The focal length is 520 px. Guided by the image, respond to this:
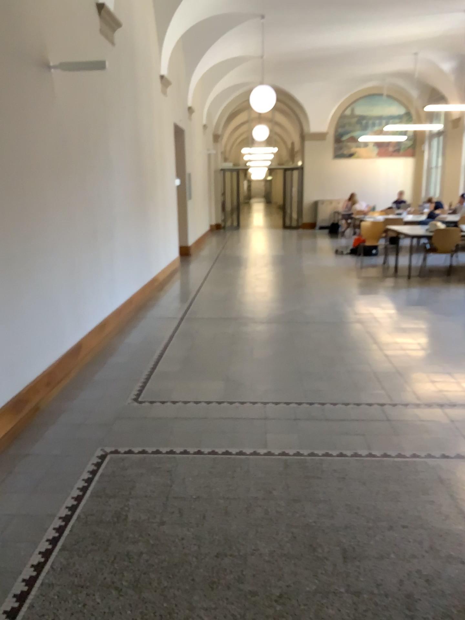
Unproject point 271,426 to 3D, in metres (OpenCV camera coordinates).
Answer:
(0.25, 0.78, 3.32)

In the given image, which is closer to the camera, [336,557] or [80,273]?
[336,557]

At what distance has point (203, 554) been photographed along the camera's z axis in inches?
85.7

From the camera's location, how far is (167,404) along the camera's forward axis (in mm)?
3674

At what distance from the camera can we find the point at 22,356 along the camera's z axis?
3438 mm

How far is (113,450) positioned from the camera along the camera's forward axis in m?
3.03

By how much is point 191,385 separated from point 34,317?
1.26m

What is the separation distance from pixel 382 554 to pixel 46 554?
1405mm

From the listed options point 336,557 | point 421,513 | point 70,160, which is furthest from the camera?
point 70,160

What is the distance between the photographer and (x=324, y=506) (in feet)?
8.15

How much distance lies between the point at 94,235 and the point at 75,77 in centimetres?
137

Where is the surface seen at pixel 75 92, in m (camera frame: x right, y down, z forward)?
(-1.34, -1.80, 4.45)

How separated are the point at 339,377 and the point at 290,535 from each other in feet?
6.52

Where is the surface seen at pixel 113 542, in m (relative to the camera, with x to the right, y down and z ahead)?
(-0.51, 1.04, 2.26)

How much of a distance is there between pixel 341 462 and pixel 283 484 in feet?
1.30

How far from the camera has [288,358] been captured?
15.1 ft

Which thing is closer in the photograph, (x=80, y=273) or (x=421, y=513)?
(x=421, y=513)

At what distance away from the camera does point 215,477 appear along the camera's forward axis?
8.99 ft

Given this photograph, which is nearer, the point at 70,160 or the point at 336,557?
the point at 336,557

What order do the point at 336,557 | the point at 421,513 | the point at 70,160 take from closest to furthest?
1. the point at 336,557
2. the point at 421,513
3. the point at 70,160

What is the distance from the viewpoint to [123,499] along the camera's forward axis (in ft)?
8.38

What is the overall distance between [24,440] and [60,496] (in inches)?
29.0

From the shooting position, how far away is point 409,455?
294 cm
